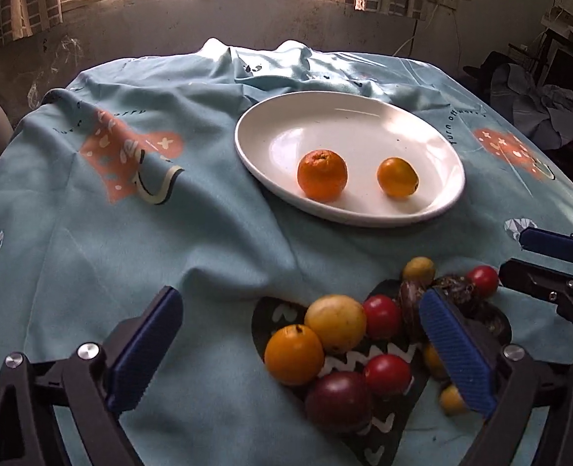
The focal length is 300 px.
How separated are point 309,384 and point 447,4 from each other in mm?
1417

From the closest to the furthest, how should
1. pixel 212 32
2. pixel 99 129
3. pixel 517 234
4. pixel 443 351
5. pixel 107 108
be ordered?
1. pixel 443 351
2. pixel 517 234
3. pixel 99 129
4. pixel 107 108
5. pixel 212 32

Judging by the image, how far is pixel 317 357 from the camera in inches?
6.39

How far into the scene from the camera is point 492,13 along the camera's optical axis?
0.879m

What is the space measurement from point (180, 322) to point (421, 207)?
0.248 metres

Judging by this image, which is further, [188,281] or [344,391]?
[188,281]

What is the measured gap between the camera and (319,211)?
235 mm

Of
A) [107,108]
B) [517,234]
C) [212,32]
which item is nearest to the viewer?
[517,234]

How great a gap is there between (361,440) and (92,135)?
0.396 metres

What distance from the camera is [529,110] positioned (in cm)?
77.7

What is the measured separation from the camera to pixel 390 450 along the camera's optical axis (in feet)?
0.470

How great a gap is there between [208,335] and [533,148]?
23.80 inches

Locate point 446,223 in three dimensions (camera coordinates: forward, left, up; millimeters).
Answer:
(266, -156, 7)

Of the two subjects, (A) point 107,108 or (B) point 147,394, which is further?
(A) point 107,108

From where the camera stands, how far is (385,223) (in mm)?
233

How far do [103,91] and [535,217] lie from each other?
641mm

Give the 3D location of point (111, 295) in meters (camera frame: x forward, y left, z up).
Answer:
(0.193, 0.128, -0.048)

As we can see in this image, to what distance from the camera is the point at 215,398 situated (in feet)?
0.527

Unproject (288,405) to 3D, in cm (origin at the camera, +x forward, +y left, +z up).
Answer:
(16.4, 0.0, -10.6)

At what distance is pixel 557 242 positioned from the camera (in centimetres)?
15.8

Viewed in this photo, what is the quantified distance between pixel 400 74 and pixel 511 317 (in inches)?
21.52

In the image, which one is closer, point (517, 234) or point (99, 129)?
point (517, 234)

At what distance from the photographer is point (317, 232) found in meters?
0.245
